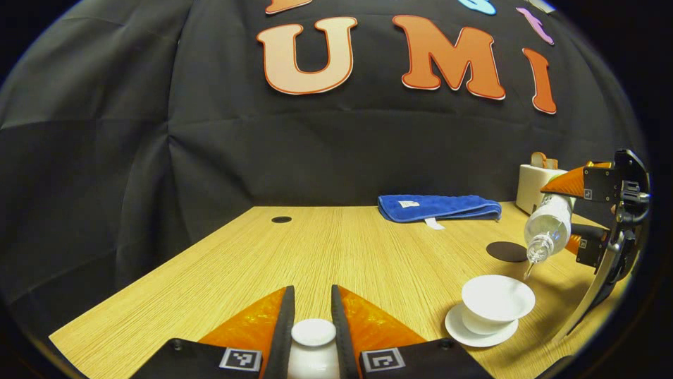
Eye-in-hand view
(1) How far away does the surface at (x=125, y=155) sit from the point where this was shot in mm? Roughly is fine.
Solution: 366
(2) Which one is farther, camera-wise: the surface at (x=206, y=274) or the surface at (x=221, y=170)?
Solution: surface at (x=221, y=170)
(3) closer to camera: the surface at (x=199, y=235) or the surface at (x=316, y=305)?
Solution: surface at (x=316, y=305)
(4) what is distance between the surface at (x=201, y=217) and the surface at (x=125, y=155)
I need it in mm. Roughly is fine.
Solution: 354
